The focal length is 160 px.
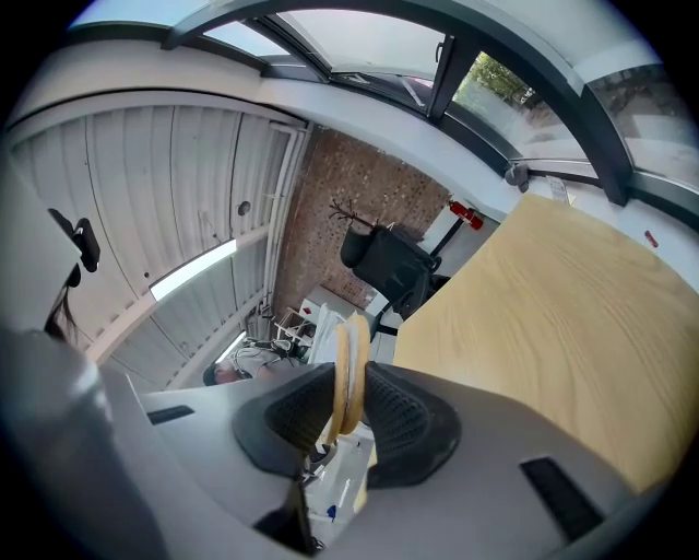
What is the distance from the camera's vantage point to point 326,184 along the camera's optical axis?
90.10 inches

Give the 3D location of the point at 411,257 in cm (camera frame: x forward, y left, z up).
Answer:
(94.5, -35.6, 15.2)

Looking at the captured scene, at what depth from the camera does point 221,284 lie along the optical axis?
245.8cm

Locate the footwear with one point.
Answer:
(350,362)

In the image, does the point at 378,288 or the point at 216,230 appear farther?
the point at 216,230

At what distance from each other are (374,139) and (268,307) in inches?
168.11

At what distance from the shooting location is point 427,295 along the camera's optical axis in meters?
0.688

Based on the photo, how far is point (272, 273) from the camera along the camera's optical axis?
3.412 metres

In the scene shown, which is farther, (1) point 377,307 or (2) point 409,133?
(1) point 377,307

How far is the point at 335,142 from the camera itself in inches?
75.11

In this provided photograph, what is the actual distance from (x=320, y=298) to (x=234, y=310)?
2038 millimetres

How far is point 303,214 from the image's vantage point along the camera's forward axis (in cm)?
268.2

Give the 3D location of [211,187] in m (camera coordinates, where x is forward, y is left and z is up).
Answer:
(1.408, 1.600, 1.094)

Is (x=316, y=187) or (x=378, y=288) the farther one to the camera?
(x=316, y=187)

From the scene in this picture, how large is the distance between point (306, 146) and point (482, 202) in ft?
7.851

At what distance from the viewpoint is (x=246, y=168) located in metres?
1.714

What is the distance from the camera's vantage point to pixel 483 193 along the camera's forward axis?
0.925 meters

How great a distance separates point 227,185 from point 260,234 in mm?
1079
